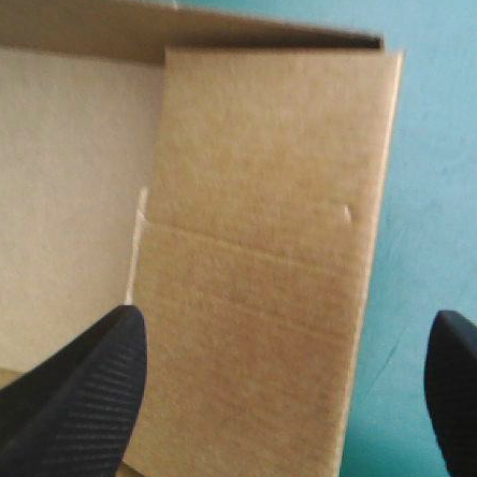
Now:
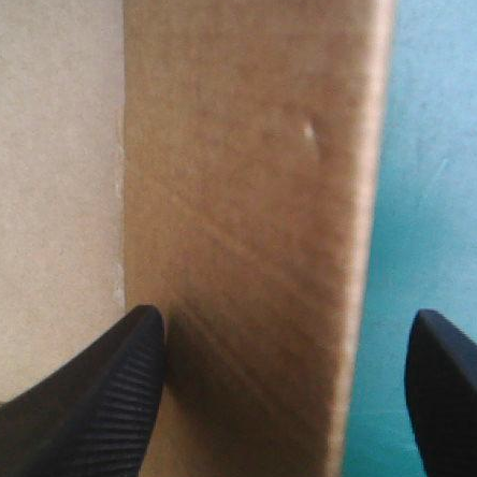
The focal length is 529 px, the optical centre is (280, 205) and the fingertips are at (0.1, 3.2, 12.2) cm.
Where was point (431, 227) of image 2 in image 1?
[398, 268]
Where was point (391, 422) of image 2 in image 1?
[376, 404]
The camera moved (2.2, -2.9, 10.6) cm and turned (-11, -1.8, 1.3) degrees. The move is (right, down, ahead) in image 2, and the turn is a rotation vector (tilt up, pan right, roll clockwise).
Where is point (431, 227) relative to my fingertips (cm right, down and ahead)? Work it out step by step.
Match in image 1: (398, 268)
Lens distortion: small
With the camera's turn undone = (398, 268) rotated by (11, 1.8, -1.3) degrees = (415, 163)
Disparity in y = 163 − 227 = -64 px
Pixels from centre = 163 − 205 = -42 px
Depth = (focal length × move down − pixels from centre × move ahead) ÷ disparity = (529 × (-2.9) − (-42) × 10.6) ÷ (-64) = (-1534.1 − (-445.2)) ÷ (-64) = -1088.9 ÷ (-64) = 17.0 cm
Right of the camera = (x − centre x) × depth ÷ focal length = (431 − 280) × 17.0 ÷ 529 = 4.9 cm
Down from the camera = (y − centre y) × depth ÷ focal length = (227 − 205) × 17.0 ÷ 529 = 0.7 cm
Offset = (right, down, depth) − fingertips = (4.9, 0.7, 17.0) − (0.1, 3.2, 12.2) = (4.8, -2.5, 4.8) cm
Is that point where the fingertips would close? no
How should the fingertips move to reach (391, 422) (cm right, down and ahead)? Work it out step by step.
Match in image 1: (376, 404)
Lens distortion: small
With the camera's turn undone = (376, 404) rotated by (11, 1.8, -1.3) degrees = (391, 293)
Disparity in y = 293 − 422 = -129 px
Pixels from centre = 293 − 205 = 88 px
Depth = (focal length × move down − pixels from centre × move ahead) ÷ disparity = (529 × (-2.9) − 88 × 10.6) ÷ (-129) = (-1534.1 − 932.8) ÷ (-129) = -2466.9 ÷ (-129) = 19.1 cm
Right of the camera = (x − centre x) × depth ÷ focal length = (391 − 280) × 19.1 ÷ 529 = 4.0 cm
Down from the camera = (y − centre y) × depth ÷ focal length = (422 − 205) × 19.1 ÷ 529 = 7.8 cm
Offset = (right, down, depth) − fingertips = (4.0, 7.8, 19.1) − (0.1, 3.2, 12.2) = (3.9, 4.6, 6.9) cm
Is that point where the fingertips would close? no
